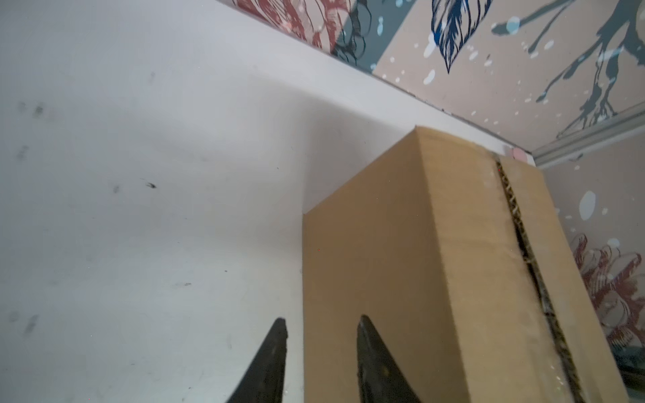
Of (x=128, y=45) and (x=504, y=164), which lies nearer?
(x=504, y=164)

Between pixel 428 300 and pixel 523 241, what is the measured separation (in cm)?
7.1

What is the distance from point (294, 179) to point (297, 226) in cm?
5.3

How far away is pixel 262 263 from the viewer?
222mm

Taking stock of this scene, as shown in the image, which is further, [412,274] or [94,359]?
[94,359]

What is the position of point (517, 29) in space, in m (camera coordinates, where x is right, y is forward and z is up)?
(0.326, 0.376, 0.260)

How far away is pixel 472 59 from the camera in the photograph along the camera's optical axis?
0.42 meters

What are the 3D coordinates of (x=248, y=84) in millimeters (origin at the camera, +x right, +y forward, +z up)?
(-90, 283, 131)

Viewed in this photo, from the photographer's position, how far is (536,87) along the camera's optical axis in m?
0.47

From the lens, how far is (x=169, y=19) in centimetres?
26.4

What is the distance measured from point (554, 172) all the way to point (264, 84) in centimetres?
78.4

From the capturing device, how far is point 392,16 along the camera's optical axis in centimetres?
36.2

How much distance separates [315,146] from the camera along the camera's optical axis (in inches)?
11.68

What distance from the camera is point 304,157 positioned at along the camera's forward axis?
284 millimetres

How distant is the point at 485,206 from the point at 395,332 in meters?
0.08

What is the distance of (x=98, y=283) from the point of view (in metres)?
0.17

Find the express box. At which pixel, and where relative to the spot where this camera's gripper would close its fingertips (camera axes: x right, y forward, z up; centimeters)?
(418, 279), offset (4.9, 1.8, 1.2)

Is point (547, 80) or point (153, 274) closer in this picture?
point (153, 274)
